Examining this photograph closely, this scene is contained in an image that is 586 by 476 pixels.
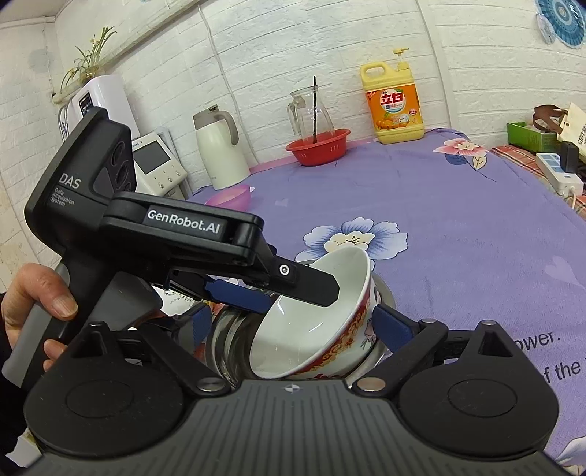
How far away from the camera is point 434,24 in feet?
1.798

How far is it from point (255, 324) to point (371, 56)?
79.9 centimetres

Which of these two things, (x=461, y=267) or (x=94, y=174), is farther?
(x=461, y=267)

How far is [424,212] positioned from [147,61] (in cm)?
104.3

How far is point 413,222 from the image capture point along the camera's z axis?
0.327 metres

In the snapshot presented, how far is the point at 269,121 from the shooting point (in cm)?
82.6

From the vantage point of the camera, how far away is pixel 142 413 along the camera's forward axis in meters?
0.041

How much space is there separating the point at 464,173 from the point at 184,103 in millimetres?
890

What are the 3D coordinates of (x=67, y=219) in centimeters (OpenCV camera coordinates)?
(-11.9, -1.1, 10.7)

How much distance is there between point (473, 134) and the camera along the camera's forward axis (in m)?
0.702

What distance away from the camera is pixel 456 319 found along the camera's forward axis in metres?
0.186

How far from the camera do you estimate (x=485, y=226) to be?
0.265 meters

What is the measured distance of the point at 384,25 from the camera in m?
0.593

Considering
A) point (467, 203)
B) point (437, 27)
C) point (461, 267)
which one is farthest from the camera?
point (437, 27)

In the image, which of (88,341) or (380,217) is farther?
(380,217)

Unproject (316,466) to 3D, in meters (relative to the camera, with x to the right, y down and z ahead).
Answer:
(0.004, 0.036, 0.033)

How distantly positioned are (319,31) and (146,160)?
2.257ft
